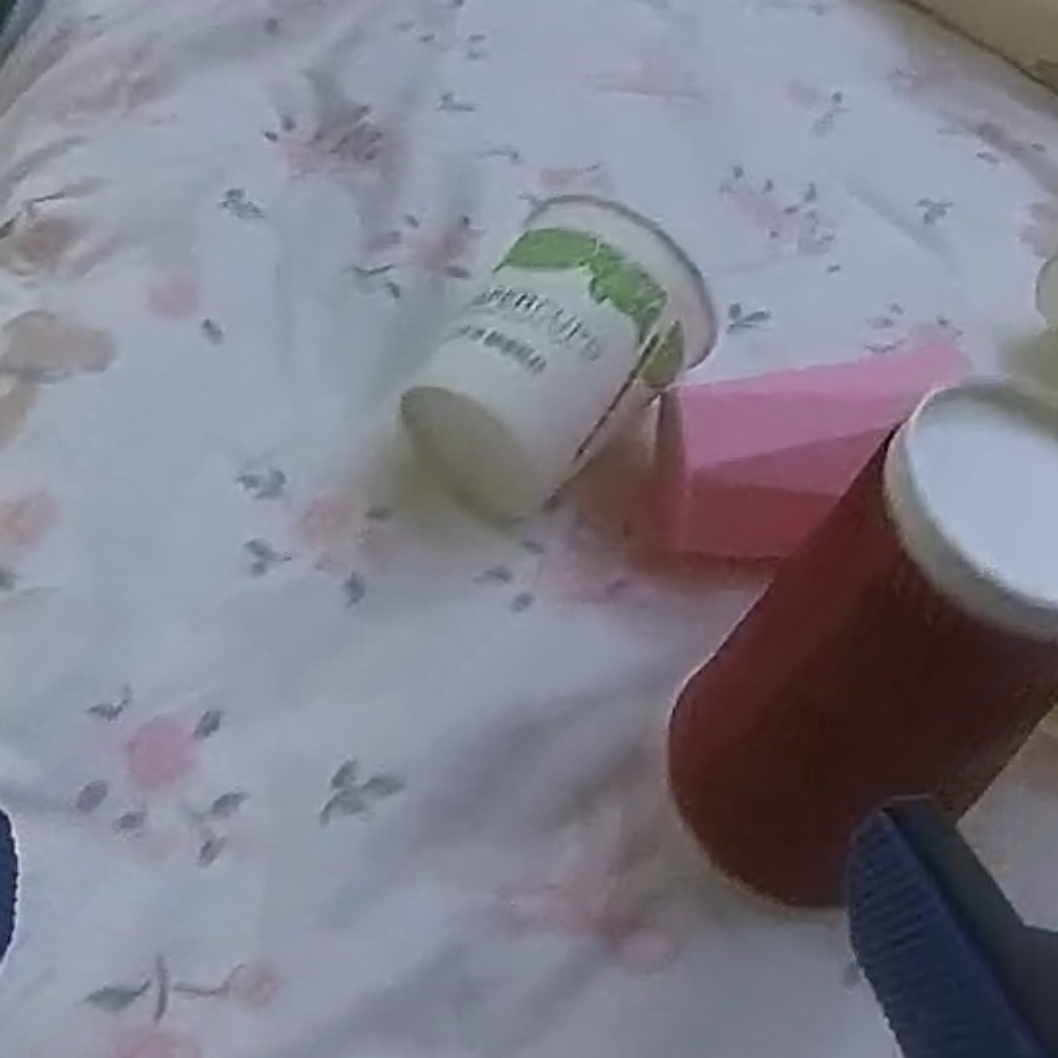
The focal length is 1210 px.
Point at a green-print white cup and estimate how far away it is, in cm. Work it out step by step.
Pixel: (550, 366)
Endpoints: (426, 466), (667, 239)
Apparent size = √((667 − 426)² + (466 − 239)²) = 331 px
Physical size ≈ 9.8 cm
Depth = focal length × physical size ÷ apparent size = 1210 × 9.8 ÷ 331 = 35.8 cm
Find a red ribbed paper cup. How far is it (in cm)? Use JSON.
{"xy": [873, 689], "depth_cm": 23.4}
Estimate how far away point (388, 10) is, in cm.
53.8
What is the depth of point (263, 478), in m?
0.361
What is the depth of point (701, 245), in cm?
45.8
